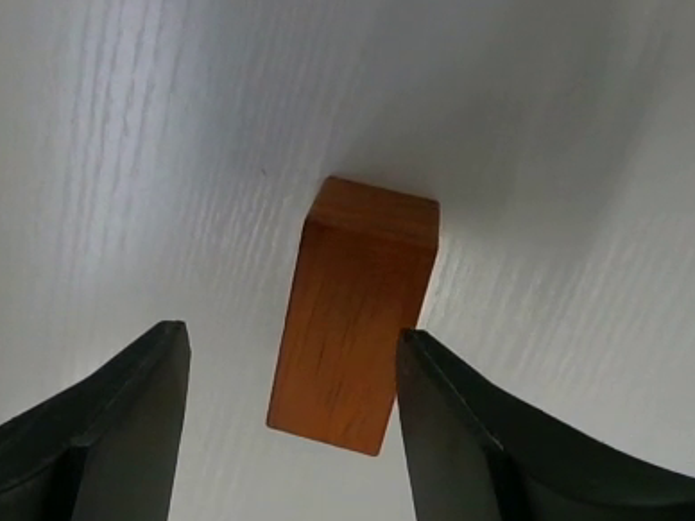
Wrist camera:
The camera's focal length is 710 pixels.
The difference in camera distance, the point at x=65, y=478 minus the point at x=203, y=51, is -9.4 centimetres.
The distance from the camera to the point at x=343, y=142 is 17.3 centimetres.
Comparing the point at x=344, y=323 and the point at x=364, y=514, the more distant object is the point at x=364, y=514.
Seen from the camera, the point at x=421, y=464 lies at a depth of 11.7 centimetres.
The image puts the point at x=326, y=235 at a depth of 15.2 centimetres.
